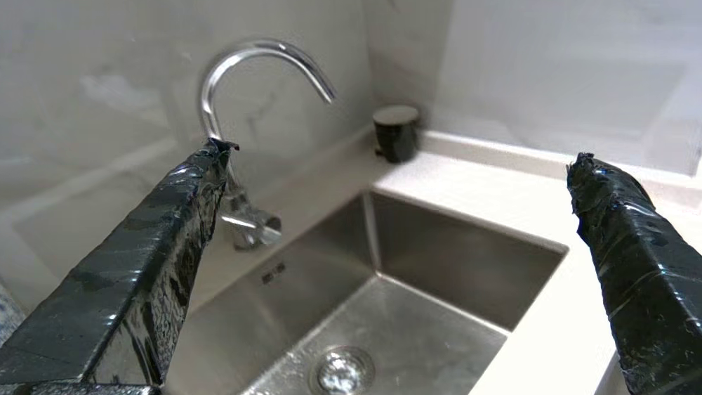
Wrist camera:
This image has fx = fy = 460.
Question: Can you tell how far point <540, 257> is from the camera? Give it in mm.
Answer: 693 mm.

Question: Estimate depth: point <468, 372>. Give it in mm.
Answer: 746 mm.

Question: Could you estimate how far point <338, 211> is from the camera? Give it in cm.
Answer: 83.8 cm.

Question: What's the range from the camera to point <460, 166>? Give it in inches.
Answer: 34.8 in.

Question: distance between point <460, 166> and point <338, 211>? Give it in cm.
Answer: 25.4 cm.

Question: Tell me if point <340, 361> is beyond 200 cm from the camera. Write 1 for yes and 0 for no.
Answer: 0

